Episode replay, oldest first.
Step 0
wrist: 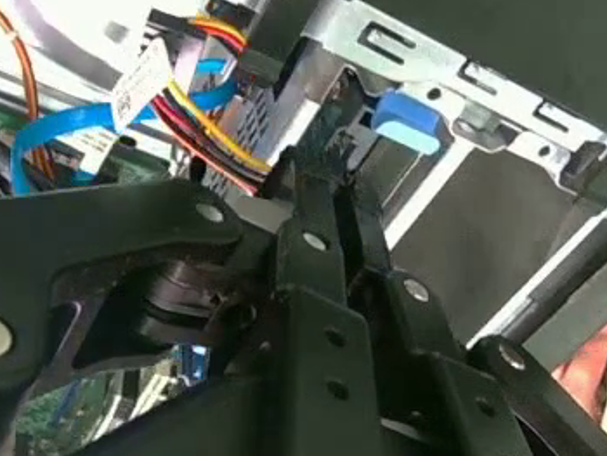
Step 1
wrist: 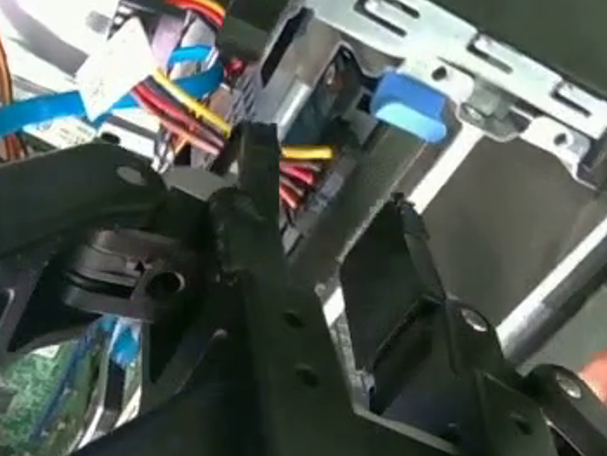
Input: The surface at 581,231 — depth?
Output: 17.6 cm
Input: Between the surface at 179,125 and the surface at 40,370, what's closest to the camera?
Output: The surface at 179,125
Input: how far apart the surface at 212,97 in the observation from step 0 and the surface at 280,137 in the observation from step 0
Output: 4.8 cm
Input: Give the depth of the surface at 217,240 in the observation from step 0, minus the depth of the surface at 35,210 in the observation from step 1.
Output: 2.0 cm
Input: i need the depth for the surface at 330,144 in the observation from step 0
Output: 18.0 cm
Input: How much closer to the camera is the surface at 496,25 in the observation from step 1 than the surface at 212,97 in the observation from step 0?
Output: 9.4 cm
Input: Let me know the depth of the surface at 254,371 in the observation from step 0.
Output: 9.0 cm
